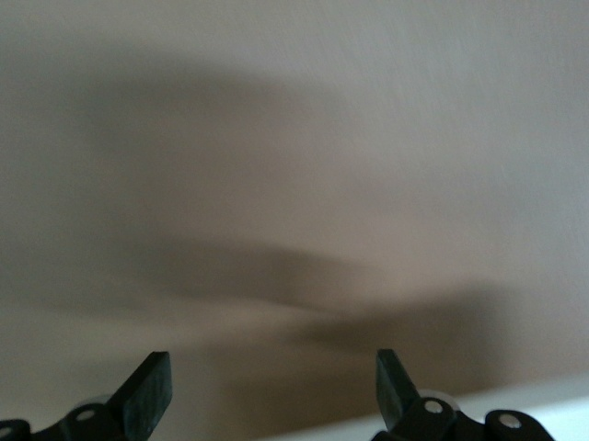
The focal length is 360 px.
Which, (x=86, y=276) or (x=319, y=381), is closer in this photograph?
(x=86, y=276)

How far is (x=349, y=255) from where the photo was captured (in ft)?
0.666

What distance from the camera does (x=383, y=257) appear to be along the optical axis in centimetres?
20.5

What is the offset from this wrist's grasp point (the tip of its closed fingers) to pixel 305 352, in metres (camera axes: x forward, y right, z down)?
(0.065, 0.015, 0.020)

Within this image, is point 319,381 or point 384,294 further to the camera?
point 319,381

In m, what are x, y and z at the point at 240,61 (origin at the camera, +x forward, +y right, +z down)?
(0.161, -0.026, -0.074)

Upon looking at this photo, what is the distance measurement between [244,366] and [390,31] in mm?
208

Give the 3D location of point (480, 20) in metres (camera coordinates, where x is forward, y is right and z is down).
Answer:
(0.159, 0.082, -0.092)

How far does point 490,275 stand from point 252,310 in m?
0.144

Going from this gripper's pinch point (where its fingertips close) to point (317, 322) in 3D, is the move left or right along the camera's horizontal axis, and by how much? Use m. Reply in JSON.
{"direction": "right", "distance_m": 0.022}

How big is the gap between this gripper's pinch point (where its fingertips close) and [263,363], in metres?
0.074

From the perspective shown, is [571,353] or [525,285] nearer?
[525,285]

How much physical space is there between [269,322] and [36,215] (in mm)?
140

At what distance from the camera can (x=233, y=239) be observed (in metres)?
0.196

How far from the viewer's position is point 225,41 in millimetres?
158

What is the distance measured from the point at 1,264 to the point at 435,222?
0.242m

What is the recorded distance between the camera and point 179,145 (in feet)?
0.573

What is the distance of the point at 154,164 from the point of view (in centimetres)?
17.8

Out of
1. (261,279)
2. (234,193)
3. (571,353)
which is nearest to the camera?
(234,193)

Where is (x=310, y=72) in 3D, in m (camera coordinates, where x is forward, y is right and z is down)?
(0.164, 0.006, -0.071)

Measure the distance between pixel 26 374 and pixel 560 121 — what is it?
34.4 cm

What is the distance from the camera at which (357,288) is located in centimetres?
21.2

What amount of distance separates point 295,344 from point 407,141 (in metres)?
0.139

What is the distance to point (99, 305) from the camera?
0.209 meters

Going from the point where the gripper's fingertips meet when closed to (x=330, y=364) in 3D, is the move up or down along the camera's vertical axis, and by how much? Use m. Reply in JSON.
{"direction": "down", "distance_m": 0.030}

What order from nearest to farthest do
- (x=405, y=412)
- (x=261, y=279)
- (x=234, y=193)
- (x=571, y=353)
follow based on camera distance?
(x=405, y=412) < (x=234, y=193) < (x=261, y=279) < (x=571, y=353)

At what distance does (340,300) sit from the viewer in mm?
215
